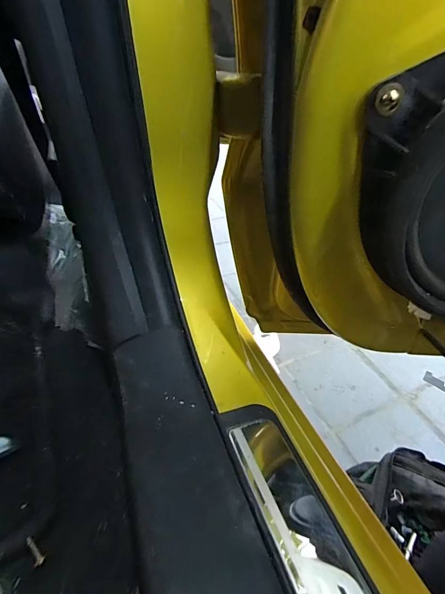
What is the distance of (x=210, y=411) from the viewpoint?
250 mm

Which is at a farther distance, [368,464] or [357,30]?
[368,464]

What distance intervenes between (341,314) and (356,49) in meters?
0.188

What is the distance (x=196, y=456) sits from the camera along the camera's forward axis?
0.219 meters

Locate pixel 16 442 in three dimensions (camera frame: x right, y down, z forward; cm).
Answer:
(-15.2, 11.3, 27.1)

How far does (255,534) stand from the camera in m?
0.182

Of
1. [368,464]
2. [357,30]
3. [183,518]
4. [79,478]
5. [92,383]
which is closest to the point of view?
[357,30]

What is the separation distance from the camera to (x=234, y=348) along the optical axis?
1.090 ft

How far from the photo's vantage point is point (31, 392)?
0.322m

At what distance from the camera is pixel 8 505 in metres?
0.238

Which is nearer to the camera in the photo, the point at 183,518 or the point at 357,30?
the point at 357,30

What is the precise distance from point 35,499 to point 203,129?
11.96 inches

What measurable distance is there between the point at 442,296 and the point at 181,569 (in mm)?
234

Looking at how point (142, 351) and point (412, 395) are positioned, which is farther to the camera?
point (412, 395)

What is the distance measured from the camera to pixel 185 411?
0.246m

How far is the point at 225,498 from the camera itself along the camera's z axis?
200 mm

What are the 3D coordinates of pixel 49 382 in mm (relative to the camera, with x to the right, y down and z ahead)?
(-157, 83, 332)

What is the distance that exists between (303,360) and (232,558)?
0.685 meters

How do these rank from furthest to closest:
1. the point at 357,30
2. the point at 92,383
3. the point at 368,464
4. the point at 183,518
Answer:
the point at 368,464 → the point at 92,383 → the point at 183,518 → the point at 357,30

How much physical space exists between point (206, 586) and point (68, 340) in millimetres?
278

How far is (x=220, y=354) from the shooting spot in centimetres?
32.0

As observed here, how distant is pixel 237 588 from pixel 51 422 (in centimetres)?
19.8

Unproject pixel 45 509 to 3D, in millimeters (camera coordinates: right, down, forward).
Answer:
(-116, 146, 235)
